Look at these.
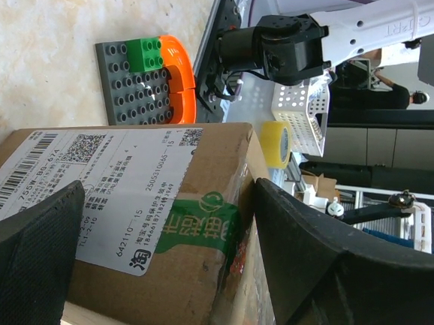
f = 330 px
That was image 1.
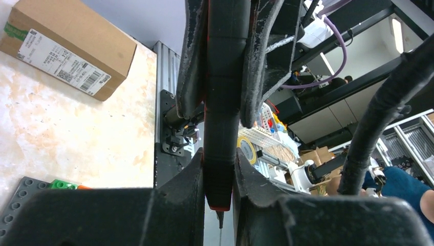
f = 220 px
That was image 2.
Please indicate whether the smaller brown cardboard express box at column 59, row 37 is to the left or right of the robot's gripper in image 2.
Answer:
left
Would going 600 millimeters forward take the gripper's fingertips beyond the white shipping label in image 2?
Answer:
yes
